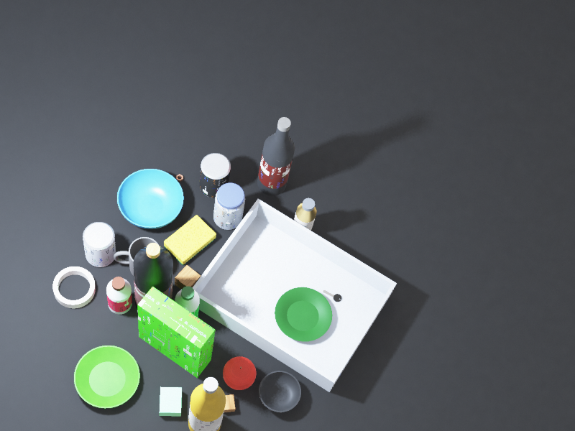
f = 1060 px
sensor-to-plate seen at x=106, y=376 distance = 2.5 m
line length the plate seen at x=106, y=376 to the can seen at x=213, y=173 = 0.6 m
